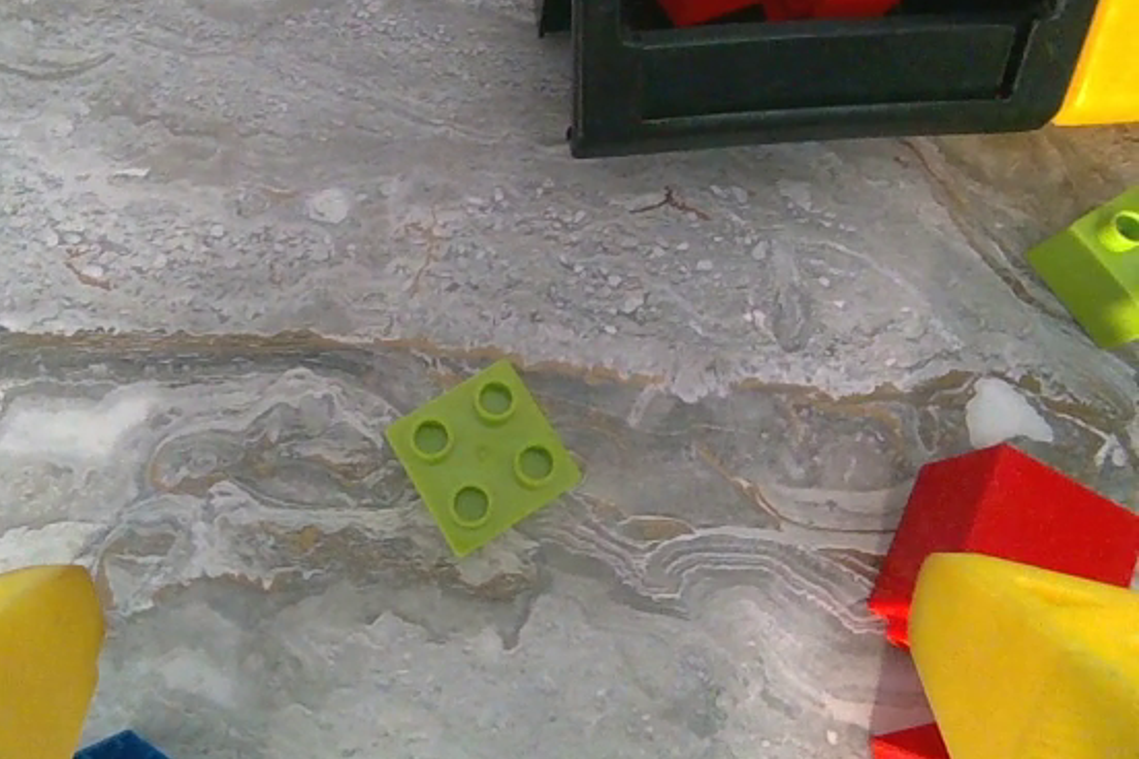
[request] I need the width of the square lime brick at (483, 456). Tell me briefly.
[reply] Just about 3.2 centimetres.
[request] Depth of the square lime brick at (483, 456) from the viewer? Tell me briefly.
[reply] 17.4 centimetres or so.
